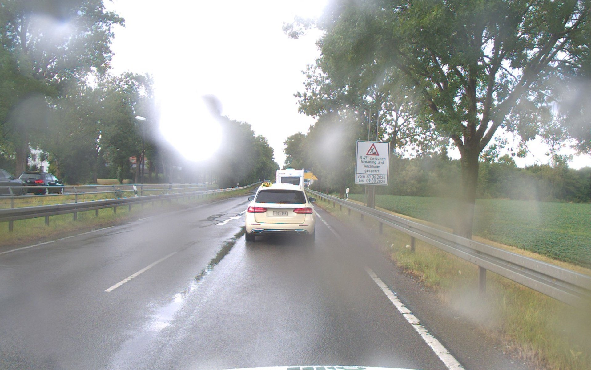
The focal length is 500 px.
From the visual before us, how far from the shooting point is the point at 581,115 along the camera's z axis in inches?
452

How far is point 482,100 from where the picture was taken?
18844 millimetres

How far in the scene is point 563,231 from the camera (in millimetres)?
32930

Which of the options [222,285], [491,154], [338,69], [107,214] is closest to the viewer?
[222,285]

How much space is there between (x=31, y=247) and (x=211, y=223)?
7.77 meters

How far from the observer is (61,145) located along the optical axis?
52.2 meters

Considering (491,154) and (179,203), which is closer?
(491,154)

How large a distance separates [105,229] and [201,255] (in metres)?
6.87

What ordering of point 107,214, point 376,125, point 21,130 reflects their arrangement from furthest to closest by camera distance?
point 21,130
point 376,125
point 107,214

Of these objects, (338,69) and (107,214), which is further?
(107,214)

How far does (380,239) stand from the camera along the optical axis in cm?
1304

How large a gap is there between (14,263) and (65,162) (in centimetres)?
5509

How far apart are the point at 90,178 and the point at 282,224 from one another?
56437mm

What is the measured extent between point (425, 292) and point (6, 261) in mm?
7754

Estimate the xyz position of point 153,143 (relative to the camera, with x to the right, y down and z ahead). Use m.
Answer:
(-18.97, -4.76, 64.32)

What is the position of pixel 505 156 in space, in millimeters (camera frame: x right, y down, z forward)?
(8648, -1029, 20921)

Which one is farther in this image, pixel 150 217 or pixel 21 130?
pixel 21 130

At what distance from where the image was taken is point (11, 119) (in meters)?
38.0

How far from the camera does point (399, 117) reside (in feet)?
110

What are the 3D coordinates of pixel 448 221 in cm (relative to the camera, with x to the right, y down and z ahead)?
(1179, 298, 3940)

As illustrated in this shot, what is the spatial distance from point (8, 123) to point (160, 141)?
20761 mm

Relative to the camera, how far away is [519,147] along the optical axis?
21414 millimetres

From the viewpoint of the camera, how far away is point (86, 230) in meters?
15.8
